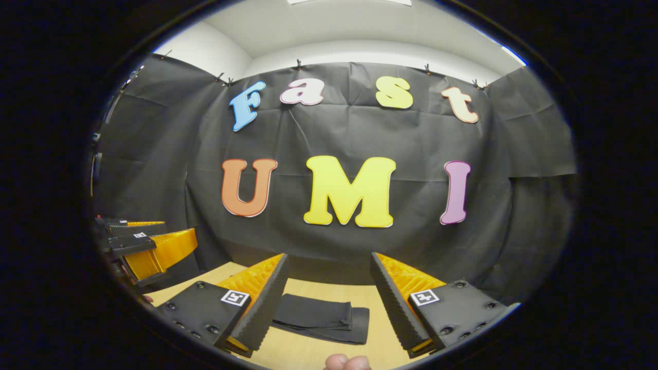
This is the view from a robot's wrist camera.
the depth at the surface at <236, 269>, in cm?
65 centimetres

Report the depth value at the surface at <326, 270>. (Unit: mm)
625 millimetres

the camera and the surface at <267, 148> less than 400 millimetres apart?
No

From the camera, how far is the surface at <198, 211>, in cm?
66 centimetres

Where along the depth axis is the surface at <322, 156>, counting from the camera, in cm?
65 centimetres

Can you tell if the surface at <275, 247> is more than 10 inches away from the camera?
Yes

